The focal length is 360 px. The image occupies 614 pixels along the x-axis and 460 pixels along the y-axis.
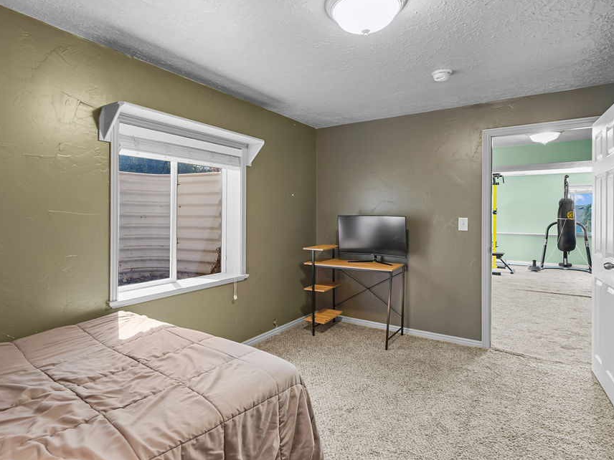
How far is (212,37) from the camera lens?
218 centimetres

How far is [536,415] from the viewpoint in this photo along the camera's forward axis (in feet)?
8.05

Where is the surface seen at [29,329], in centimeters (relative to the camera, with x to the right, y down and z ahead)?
(-157, 56, 193)

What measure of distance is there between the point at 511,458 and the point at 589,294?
5159mm

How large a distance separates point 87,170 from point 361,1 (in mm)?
1861

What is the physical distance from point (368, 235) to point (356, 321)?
3.54 ft

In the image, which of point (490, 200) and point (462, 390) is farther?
point (490, 200)

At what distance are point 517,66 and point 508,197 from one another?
24.3ft

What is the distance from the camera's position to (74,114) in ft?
6.88

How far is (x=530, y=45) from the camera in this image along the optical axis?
241 centimetres

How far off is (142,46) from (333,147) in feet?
8.44

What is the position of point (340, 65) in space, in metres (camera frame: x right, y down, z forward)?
(0.24, -1.21, 2.65)

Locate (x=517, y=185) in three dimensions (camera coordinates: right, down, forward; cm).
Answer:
(515, -111, 920)

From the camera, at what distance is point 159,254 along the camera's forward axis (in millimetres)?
3197

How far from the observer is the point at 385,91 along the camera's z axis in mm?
3227

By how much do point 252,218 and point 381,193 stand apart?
1552 mm

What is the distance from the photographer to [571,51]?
2508 mm

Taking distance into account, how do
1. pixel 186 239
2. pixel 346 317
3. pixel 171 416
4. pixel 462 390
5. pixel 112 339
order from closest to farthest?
pixel 171 416 → pixel 112 339 → pixel 462 390 → pixel 186 239 → pixel 346 317

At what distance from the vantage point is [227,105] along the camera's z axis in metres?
3.17

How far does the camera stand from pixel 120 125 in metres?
2.38

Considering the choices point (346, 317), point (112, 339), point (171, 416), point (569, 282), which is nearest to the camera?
point (171, 416)

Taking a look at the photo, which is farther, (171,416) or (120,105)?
(120,105)
